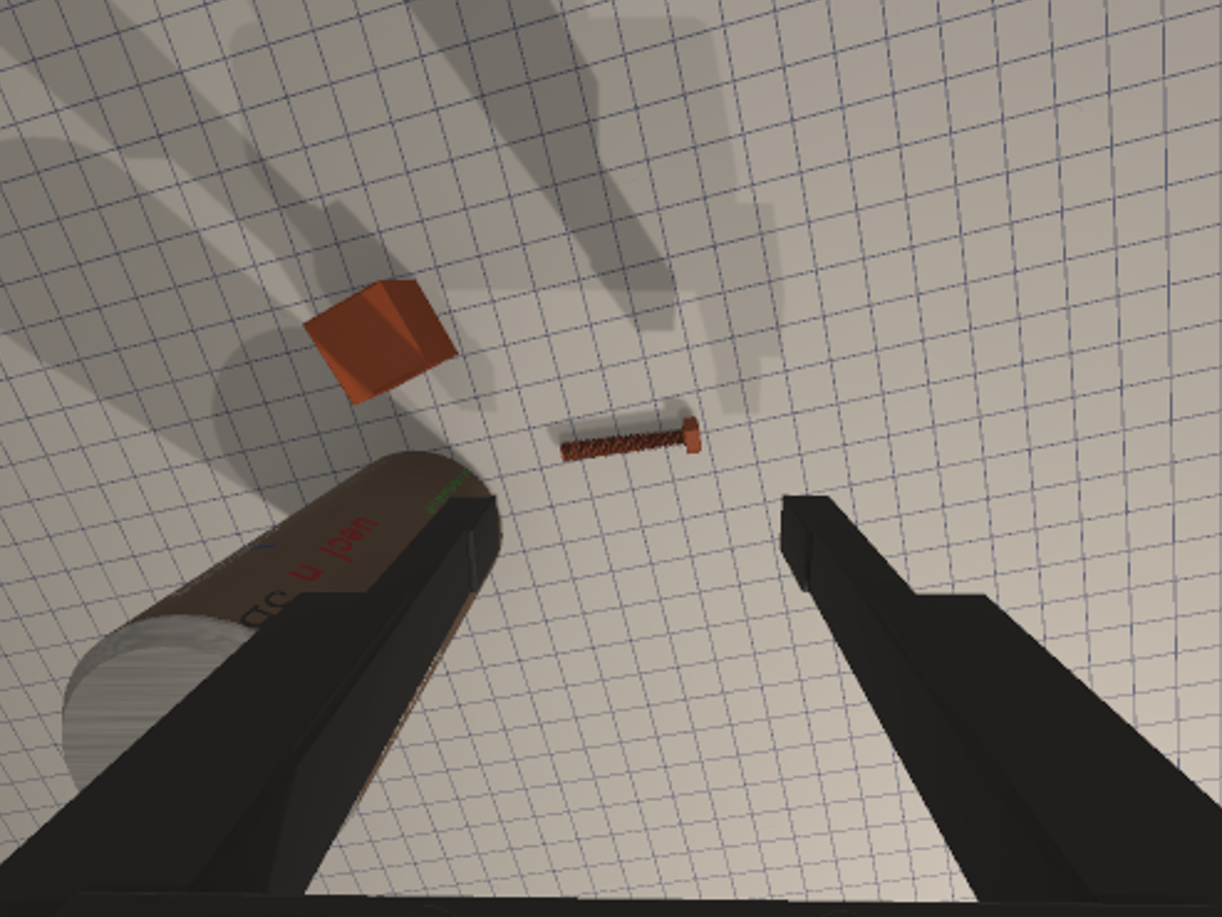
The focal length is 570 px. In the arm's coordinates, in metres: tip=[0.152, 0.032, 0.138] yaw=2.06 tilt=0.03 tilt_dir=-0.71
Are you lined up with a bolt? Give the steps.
Bolt: at (635, 442)
Spot straight below the gripper: (644, 452)
Error right in the image ~ -0.003 m
Error up in the image ~ 0.006 m
Image right, in the arm's axes = (cos(yaw), sin(yaw)) = (cos(2.06), sin(2.06)) = (-0.470, 0.883)
Image up, in the arm's axes = (-sin(yaw), cos(yaw)) = (-0.883, -0.470)
Move = error right * image right + error up * image up = -0.003 * (-0.470, 0.883) + 0.006 * (-0.883, -0.470) = (-0.004, -0.005) m
Target = tip + move = (0.152, 0.032) + (-0.004, -0.005) = (0.148, 0.027) m
Length of the move = sqrt((-0.004)**2 + (-0.005)**2) = 0.006 m
Lined up (within 0.02 m)? 0.006 < 0.02, so yes
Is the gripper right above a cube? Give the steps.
Cube: at (380, 338)
Spot straight below the gripper: (644, 452)
Error right in the image ~ -0.086 m
Error up in the image ~ 0.048 m
Image right, in the arm's axes = (cos(yaw), sin(yaw)) = (cos(2.06), sin(2.06)) = (-0.470, 0.883)
Image up, in the arm's axes = (-sin(yaw), cos(yaw)) = (-0.883, -0.470)
Move = error right * image right + error up * image up = -0.086 * (-0.470, 0.883) + 0.048 * (-0.883, -0.470) = (-0.002, -0.098) m
Target = tip + move = (0.152, 0.032) + (-0.002, -0.098) = (0.150, -0.066) m
Length of the move = sqrt((-0.002)**2 + (-0.098)**2) = 0.098 m
Lined up (within 0.02 m)? 0.098 >= 0.02, so no
